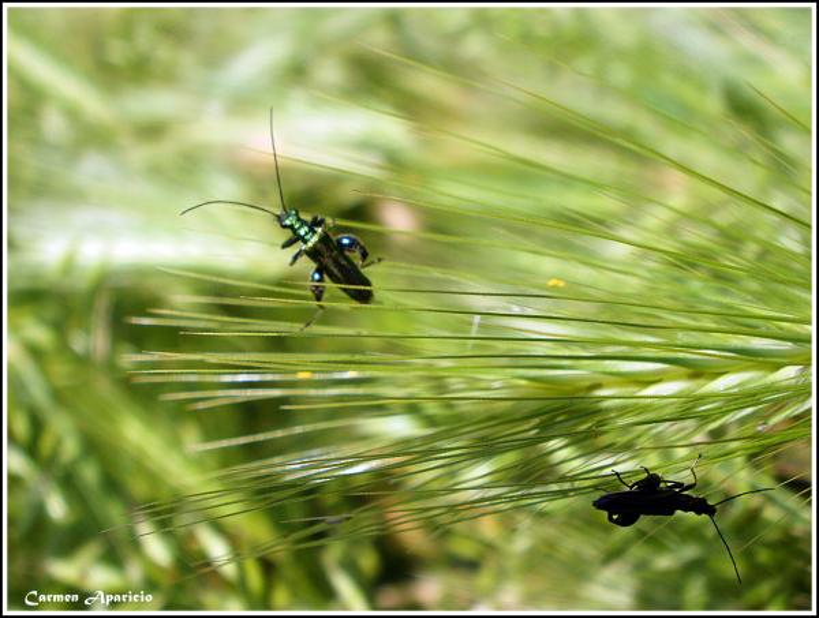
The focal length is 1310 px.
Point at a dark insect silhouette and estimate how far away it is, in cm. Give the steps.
Position in the image: (661, 502)
Opposite edges: (595, 499), (770, 490)
Size in pixels = sqrt((770 - 595)**2 + (499 - 490)**2) = 175 px
True size ~ 1.3 cm
Depth = focal length * true size / size in pixels = 1310 * 1.3 / 175 = 9.7 cm
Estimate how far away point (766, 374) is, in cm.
9.1
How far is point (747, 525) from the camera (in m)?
0.13
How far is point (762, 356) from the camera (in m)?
0.09
